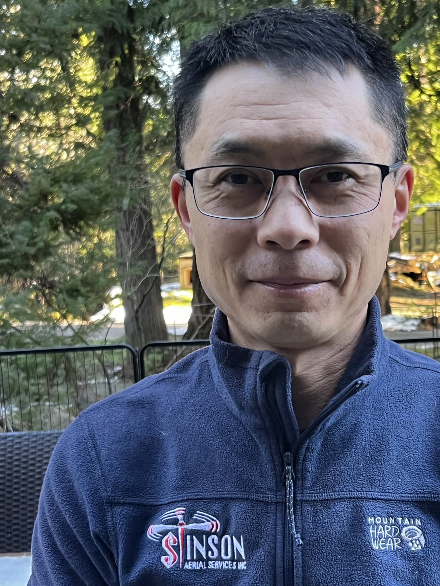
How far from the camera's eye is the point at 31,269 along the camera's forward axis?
687 cm

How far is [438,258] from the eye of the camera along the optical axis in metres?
20.9

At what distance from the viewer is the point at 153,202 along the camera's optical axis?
860cm

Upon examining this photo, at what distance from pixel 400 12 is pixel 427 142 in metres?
2.36

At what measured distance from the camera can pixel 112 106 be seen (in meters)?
8.19

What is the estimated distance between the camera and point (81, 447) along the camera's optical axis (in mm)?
1196

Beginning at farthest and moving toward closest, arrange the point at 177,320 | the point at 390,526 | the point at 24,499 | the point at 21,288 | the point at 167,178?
the point at 177,320
the point at 167,178
the point at 21,288
the point at 24,499
the point at 390,526

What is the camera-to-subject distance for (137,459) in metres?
1.17

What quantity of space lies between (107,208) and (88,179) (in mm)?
369

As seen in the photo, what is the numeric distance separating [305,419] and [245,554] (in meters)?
0.24

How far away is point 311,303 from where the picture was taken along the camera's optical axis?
3.47ft

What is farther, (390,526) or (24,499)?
(24,499)

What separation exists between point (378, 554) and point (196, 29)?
5.59 meters

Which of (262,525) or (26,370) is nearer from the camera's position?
(262,525)

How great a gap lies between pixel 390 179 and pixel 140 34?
7851 millimetres

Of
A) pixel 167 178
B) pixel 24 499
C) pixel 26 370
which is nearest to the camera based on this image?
pixel 24 499

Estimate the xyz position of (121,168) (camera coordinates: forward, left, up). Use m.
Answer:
(8.07, 1.11, 1.41)

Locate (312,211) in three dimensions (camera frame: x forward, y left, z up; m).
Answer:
(1.05, -0.14, 0.12)

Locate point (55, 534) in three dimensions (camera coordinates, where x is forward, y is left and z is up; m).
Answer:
(1.14, 0.27, -0.39)

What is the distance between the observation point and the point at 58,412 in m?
5.86

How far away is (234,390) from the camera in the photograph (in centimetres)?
117

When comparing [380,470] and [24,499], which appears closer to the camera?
[380,470]

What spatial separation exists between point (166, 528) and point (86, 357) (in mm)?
4315
